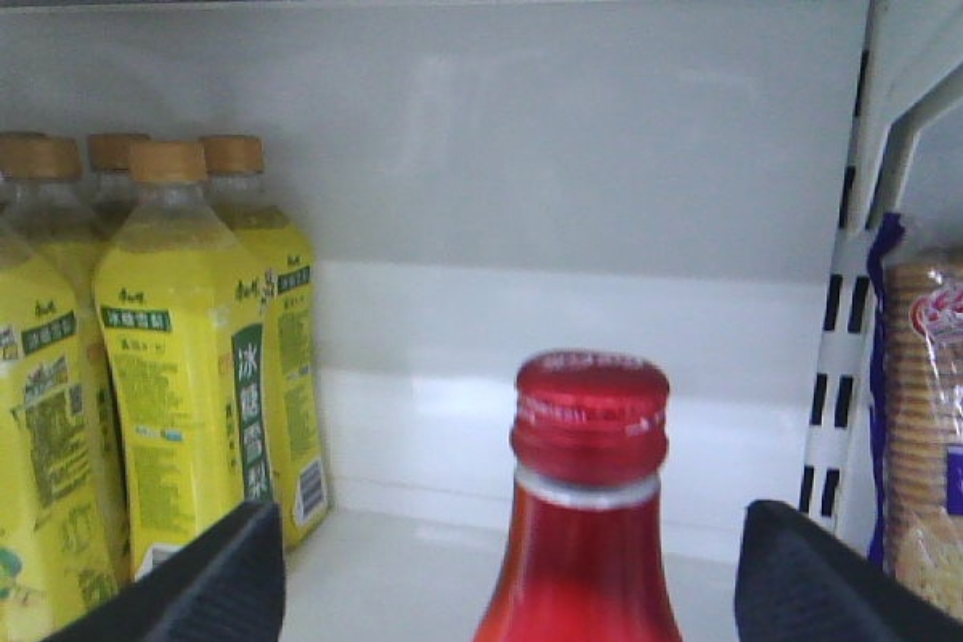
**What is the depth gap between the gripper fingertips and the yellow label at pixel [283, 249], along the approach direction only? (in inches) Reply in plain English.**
The remaining forward travel before the fingers are even with the yellow label at pixel [283, 249] is 12 inches.

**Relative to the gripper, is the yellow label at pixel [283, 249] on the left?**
yes

